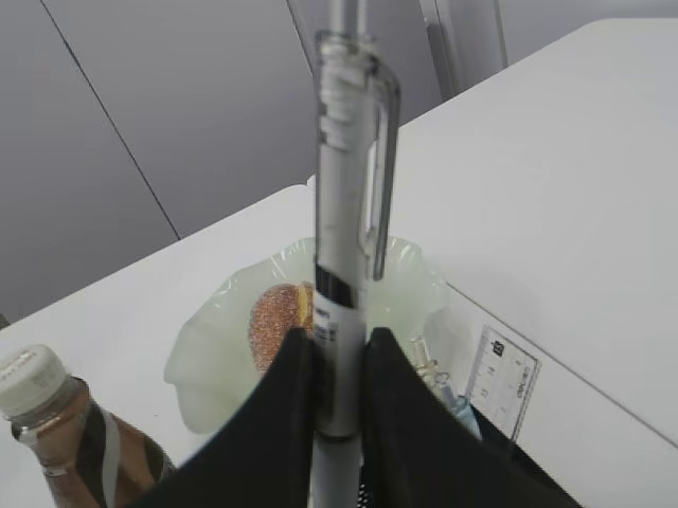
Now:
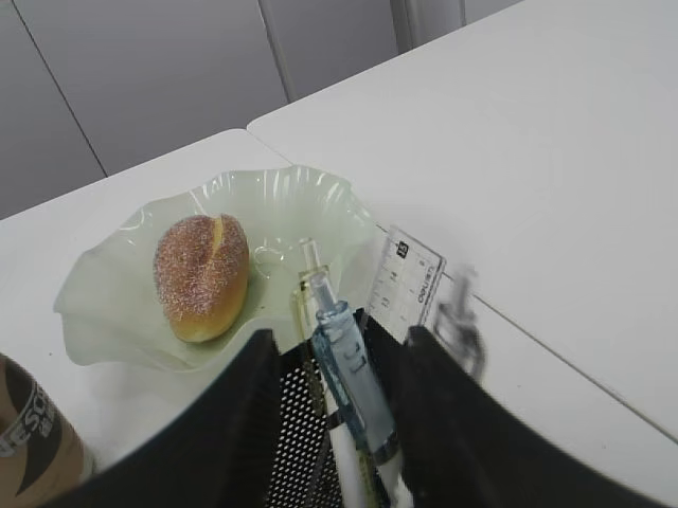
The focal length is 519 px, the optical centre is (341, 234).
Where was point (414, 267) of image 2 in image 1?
[511, 365]
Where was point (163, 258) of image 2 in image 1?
[258, 329]
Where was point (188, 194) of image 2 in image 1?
[269, 260]
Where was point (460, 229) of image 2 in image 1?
[528, 285]
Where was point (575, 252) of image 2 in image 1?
[646, 308]
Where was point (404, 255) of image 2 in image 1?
[500, 353]
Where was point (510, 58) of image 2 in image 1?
[559, 102]
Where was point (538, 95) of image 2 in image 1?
[592, 141]
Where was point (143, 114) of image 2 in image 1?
[207, 170]
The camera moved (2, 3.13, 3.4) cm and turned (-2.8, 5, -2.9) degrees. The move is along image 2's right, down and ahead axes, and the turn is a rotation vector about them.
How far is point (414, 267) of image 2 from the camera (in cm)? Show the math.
Match in image 1: (511, 365)
Lens distortion: small
With the camera's turn undone = (511, 365) rotated by (2.8, -5, 2.9) degrees = (455, 343)
Disparity in y = 343 - 267 = 76 px
Pixels from centre = 343 - 234 = 109 px
Depth = (focal length * move down - pixels from centre * move ahead) / disparity = (519 * 3.13 - 109 * 3.4) / 76 = (1624.47 - 370.6) / 76 = 1253.87 / 76 = 16.5 cm
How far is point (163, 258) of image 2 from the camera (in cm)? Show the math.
Match in image 1: (258, 329)
Lens distortion: small
With the camera's turn undone = (258, 329) rotated by (2.8, -5, 2.9) degrees = (207, 299)
Disparity in x = 207 - 163 = 44 px
Pixels from centre = 207 - 341 = -134 px
Depth = (focal length * move right - pixels from centre * move ahead) / disparity = (519 * 2 - (-134) * 3.4) / 44 = (1038 - (-455.6)) / 44 = 1493.6 / 44 = 33.9 cm
